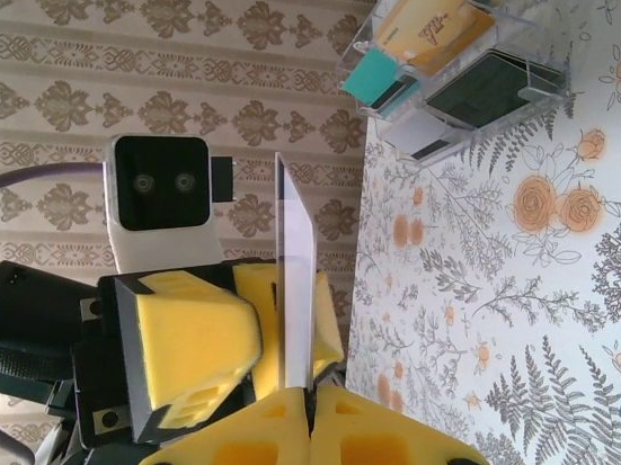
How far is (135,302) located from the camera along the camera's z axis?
5.01 inches

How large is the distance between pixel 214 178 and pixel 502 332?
256 mm

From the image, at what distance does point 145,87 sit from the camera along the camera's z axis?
0.630 m

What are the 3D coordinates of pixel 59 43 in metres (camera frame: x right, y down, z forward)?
(-0.345, -0.260, 0.598)

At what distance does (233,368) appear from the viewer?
4.63 inches

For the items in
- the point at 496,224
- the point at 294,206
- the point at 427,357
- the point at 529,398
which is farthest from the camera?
the point at 427,357

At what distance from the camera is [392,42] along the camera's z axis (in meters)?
0.339

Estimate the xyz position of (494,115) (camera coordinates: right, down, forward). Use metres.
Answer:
(0.136, -0.087, 0.329)

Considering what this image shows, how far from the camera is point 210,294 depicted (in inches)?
5.22

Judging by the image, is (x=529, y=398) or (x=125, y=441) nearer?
(x=125, y=441)

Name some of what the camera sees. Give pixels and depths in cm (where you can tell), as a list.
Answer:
- clear plastic tray [453,96]
- tan-orange card [436,23]: 30.5 cm
- teal card [374,79]: 38.7 cm

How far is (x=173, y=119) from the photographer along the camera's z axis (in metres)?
0.645

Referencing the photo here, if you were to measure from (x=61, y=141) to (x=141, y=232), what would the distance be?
52.4 cm

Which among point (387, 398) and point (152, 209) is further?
point (387, 398)

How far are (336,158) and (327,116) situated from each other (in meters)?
0.066

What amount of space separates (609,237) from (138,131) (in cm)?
59.0

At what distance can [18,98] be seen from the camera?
59.7 cm

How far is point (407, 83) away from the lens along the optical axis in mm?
375
